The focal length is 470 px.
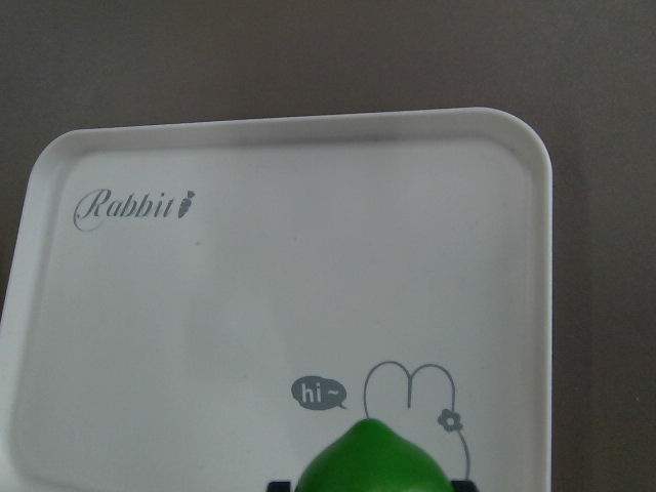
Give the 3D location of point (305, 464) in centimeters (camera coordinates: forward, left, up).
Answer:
(23.0, 1.1, -10.7)

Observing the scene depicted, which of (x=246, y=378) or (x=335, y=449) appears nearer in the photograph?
(x=335, y=449)

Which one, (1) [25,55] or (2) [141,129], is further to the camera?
(1) [25,55]

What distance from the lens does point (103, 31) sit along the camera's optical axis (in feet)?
1.07

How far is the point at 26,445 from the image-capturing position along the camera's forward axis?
0.917ft

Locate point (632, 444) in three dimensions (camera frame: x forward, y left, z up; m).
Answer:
(0.194, -0.125, -0.082)

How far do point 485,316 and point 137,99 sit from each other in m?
0.25

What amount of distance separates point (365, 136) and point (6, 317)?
246mm

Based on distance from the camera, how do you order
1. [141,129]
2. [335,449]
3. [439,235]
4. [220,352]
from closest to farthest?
[335,449], [439,235], [220,352], [141,129]

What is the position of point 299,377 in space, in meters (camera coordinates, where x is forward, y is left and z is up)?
(0.239, 0.015, -0.067)

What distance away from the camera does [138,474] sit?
25.5 cm

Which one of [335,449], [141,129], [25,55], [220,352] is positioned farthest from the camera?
[25,55]

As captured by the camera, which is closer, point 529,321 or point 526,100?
point 529,321

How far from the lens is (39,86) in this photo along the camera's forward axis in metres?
0.34

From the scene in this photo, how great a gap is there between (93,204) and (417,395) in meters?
0.23

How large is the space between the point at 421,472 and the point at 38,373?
24.0cm

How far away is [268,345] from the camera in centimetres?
24.7

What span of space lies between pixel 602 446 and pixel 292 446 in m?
0.14

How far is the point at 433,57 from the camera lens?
9.89 inches

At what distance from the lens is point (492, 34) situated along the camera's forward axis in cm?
24.4

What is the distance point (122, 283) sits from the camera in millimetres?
282

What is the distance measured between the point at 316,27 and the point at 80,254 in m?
0.20

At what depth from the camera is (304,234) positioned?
0.830ft
